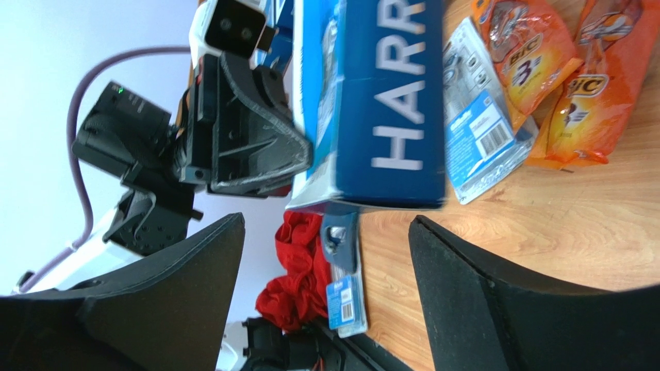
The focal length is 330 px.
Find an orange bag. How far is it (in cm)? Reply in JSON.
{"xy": [521, 27], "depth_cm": 28.7}
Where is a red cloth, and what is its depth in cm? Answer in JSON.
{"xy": [292, 300], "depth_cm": 59.9}
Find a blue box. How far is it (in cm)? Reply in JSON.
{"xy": [367, 88], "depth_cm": 10.0}
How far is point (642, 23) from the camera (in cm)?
20.8
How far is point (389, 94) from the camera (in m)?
0.101
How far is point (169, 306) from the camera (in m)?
0.082
